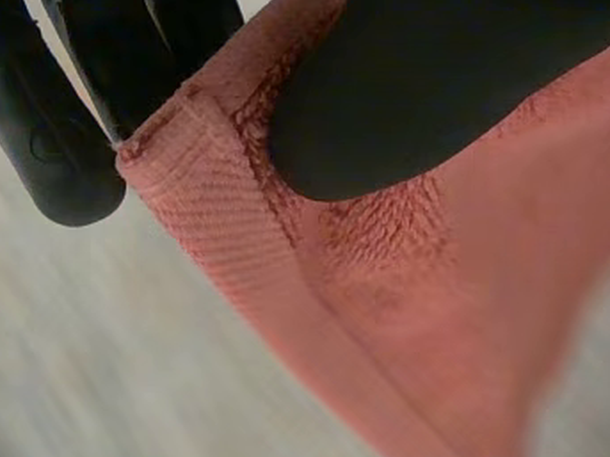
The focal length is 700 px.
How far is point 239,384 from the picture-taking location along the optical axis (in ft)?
1.849

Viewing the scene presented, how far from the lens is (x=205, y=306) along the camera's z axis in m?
0.574

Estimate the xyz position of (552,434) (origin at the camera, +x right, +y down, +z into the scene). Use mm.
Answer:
(188, 157, 545)

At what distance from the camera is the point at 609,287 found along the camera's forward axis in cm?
55.8

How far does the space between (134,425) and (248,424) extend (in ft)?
0.307

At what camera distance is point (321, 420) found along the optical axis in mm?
558

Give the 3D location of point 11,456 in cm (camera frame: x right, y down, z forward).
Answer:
(-24.3, 18.9, 56.6)

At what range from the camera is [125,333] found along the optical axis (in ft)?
1.884

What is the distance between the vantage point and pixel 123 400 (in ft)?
1.860

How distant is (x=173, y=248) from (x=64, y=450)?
0.619ft

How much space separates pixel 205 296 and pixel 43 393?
159mm

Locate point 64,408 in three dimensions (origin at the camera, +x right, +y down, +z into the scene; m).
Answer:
(-0.199, 0.149, 0.569)

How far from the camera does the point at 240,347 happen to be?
567 millimetres

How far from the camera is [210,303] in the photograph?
574 millimetres

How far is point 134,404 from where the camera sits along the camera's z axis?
56.6cm
